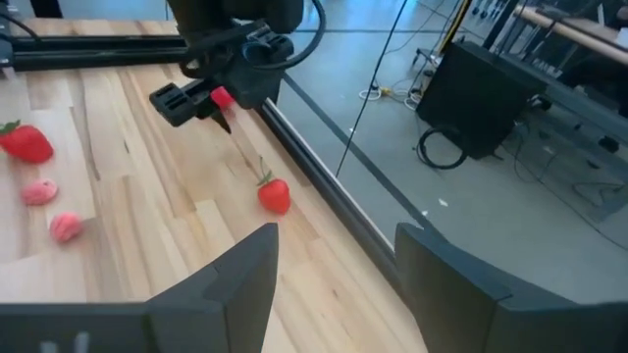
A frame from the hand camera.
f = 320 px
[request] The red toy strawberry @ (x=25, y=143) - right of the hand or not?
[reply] no
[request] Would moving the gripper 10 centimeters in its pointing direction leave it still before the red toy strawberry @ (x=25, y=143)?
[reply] yes
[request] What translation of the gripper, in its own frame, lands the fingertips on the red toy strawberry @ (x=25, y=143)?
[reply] 32.6 centimeters to the left, 3.1 centimeters down, 24.2 centimeters forward
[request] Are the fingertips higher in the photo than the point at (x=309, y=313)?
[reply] yes
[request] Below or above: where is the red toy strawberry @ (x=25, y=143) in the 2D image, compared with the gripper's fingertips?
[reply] above
